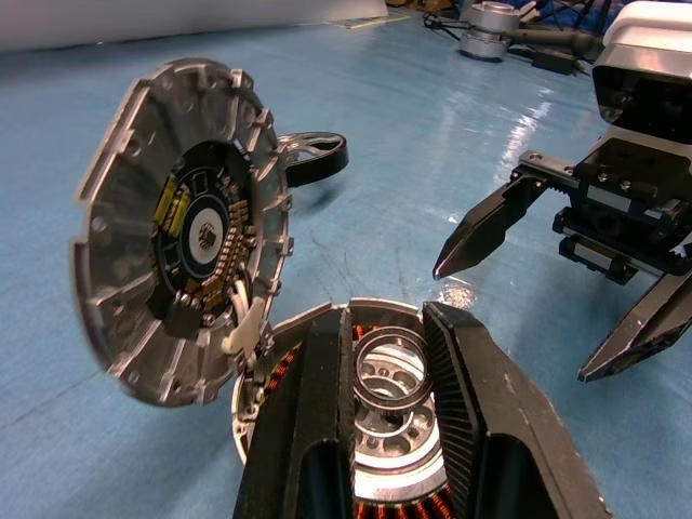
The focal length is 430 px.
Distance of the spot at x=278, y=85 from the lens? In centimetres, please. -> Looks like 46.6 centimetres.
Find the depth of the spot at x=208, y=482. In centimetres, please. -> It's about 14.1 centimetres away.
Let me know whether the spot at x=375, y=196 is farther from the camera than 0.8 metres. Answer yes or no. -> No
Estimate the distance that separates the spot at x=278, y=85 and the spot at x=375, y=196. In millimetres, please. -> About 238 millimetres, straight-line.
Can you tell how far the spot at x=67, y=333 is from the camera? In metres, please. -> It's 0.180 metres away.
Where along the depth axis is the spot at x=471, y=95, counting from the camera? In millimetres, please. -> It's 538 millimetres away.
